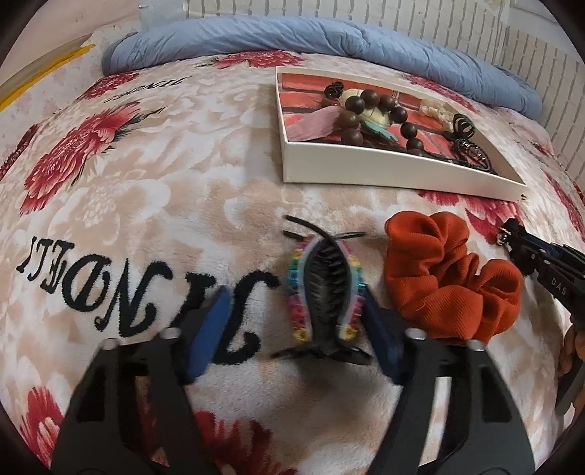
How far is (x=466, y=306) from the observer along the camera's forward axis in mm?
82

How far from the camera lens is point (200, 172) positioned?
0.171 m

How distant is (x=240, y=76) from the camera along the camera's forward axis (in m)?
0.347

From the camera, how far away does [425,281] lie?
0.105m

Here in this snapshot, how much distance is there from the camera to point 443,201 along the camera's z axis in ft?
0.578

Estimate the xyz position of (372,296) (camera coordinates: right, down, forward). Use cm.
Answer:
(3.8, 3.0, 10.0)

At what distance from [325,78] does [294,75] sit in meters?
0.049

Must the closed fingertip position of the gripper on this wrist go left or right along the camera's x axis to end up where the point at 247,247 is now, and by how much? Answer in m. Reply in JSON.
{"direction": "left", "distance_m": 0.027}

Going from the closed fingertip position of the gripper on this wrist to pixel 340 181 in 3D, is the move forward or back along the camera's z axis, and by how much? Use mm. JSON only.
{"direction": "forward", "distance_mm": 35}

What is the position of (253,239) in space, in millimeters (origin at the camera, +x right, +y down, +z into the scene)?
(-23, 4, 137)

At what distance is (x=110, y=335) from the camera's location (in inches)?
3.49

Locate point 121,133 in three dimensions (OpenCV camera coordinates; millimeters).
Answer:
(-228, -133, 216)

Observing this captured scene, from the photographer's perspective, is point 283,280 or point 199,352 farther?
point 283,280

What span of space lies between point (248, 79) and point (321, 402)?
0.440 metres

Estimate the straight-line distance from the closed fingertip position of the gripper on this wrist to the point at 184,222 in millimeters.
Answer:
84

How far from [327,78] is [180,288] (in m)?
0.346

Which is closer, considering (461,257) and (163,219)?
(461,257)

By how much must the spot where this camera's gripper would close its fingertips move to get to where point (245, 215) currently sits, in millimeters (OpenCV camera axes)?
(-31, -46, 17)

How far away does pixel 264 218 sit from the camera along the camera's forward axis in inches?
5.77

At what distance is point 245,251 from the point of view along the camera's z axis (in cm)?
13.1

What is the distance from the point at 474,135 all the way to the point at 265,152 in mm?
352

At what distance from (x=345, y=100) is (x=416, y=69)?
0.686 m

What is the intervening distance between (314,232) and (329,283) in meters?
0.046

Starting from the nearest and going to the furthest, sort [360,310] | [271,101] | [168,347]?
1. [168,347]
2. [360,310]
3. [271,101]

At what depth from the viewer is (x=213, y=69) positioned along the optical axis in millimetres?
407

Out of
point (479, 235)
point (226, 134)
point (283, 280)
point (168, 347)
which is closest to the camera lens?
point (168, 347)

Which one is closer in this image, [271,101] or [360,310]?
[360,310]
